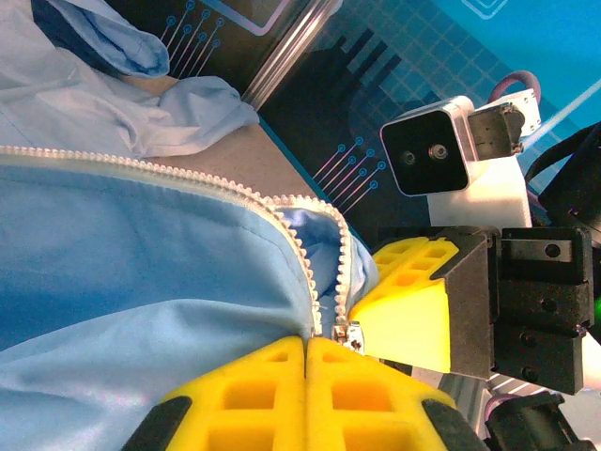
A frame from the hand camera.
What's the distance from my viewpoint to the point at x=298, y=256, in m? 0.101 m
Say the depth of the point at x=485, y=78. In m, please. 0.663 m
Could you figure out which of the jacket at pixel x=113, y=272 and the point at x=107, y=105 is farther away? the point at x=107, y=105
